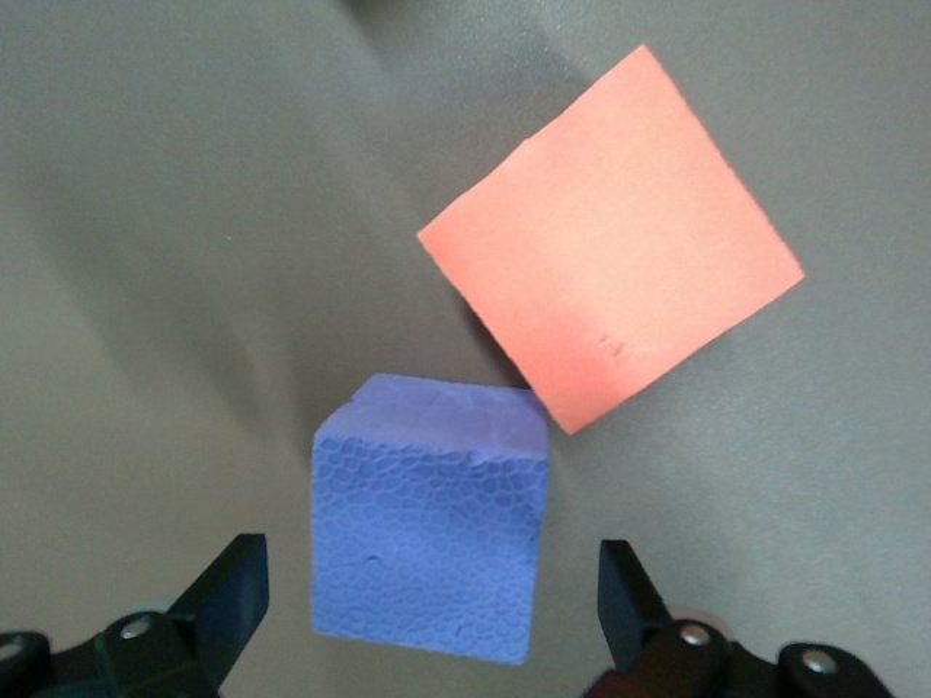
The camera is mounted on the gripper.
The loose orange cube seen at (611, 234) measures 6.0 cm across.
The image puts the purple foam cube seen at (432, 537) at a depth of 14.1 cm.
